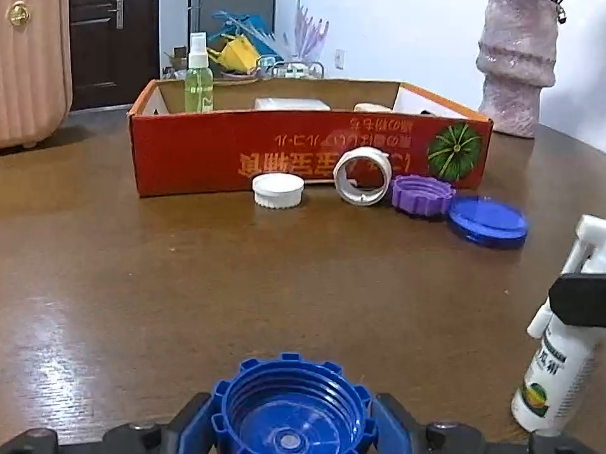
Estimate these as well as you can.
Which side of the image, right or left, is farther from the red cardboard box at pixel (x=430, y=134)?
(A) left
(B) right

(A) left

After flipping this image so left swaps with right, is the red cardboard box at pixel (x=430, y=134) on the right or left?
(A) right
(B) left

(B) left

